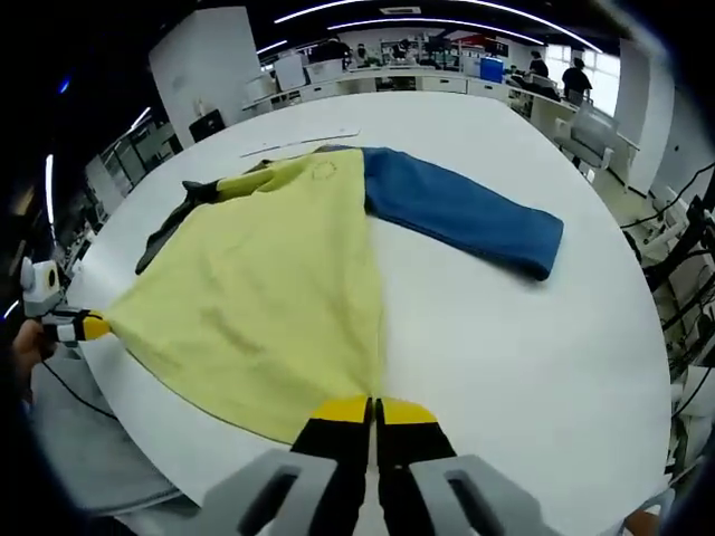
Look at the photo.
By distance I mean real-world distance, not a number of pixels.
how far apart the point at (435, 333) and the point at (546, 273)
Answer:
4.5 in
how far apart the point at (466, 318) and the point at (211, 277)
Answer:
8.8 in
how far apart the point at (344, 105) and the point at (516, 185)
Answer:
25.4 in
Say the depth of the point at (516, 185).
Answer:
9.7 in
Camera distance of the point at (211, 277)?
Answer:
7.5 in
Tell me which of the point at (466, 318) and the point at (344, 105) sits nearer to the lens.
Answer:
the point at (466, 318)
